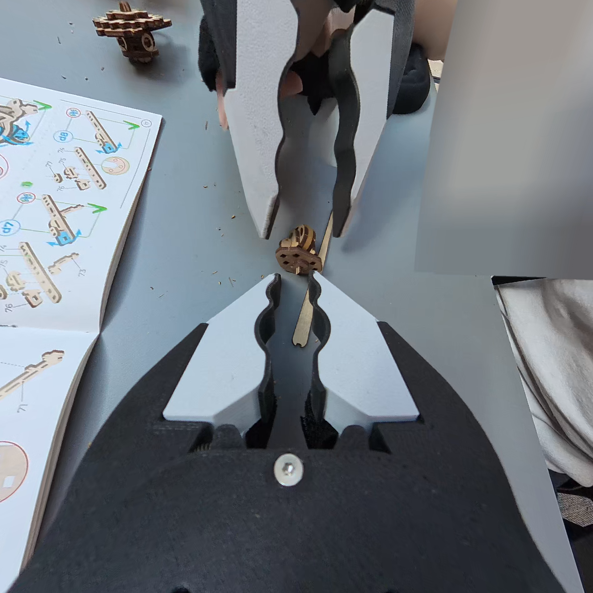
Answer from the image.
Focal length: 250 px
[request] Determine whether the wooden gear assembly at (134, 35) is positioned at a distance of less than 40cm from the camera. (Y/N)
[reply] Y
[request] Please report the distance between the lens and the open instruction booklet at (64, 208). Answer in centimeters.
[reply] roughly 13.8cm
[request] So is the grey table at (186, 250) further from the camera than 10cm, would you say? (Y/N)
[reply] Y
[request] Depth of the point at (236, 406) from the viewer? Answer in centimeters.
[reply] roughly 6.7cm
[request] From the camera, how far is the point at (545, 350)? Answer in centimeters.
[reply] roughly 21.4cm
[request] How far away does the point at (388, 501) sit from the point where this was shot? Answer in centimeters.
[reply] roughly 4.6cm
[request] depth of the point at (113, 425)
Answer in centimeters.
[reply] roughly 6.2cm
[request] Could you estimate how far the point at (378, 362) is from the camera? Answer in centimeters.
[reply] roughly 7.8cm
